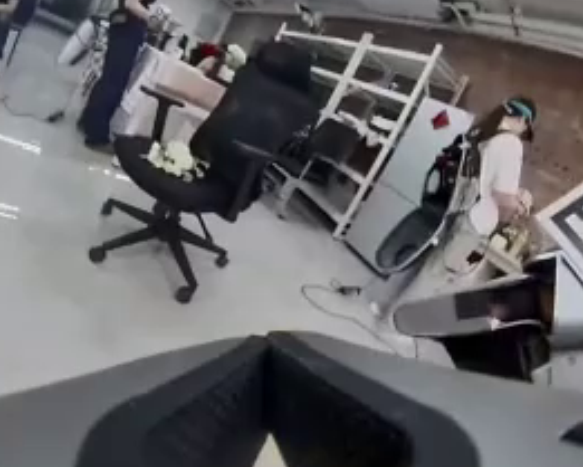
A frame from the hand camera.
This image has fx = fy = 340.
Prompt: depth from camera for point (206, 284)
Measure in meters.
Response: 1.489 m

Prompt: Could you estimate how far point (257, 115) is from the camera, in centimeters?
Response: 143.3 cm

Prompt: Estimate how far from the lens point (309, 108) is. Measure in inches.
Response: 55.0 in

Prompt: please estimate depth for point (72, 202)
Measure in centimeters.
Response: 138.8 cm

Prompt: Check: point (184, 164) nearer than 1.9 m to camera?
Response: yep

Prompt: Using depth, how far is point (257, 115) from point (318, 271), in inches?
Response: 47.0 in

